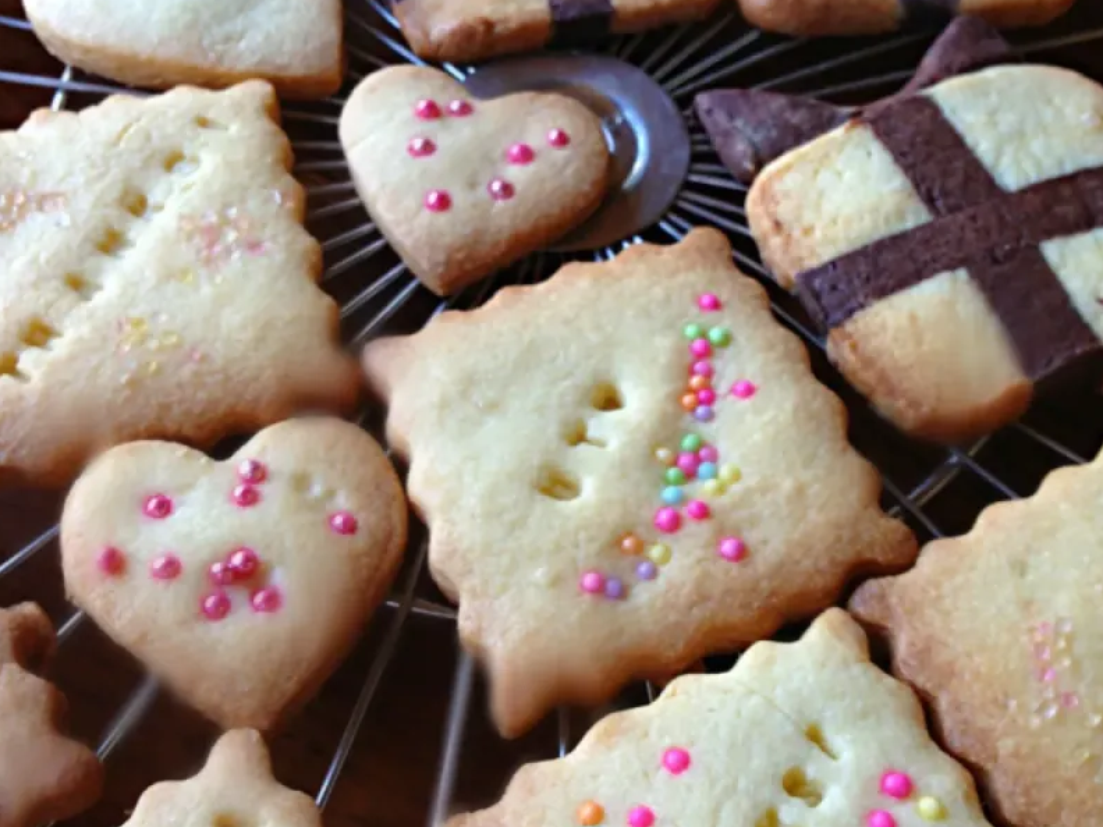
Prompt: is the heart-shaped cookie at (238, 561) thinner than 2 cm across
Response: Nope.

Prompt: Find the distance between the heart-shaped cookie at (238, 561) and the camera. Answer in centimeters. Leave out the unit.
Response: 26.0

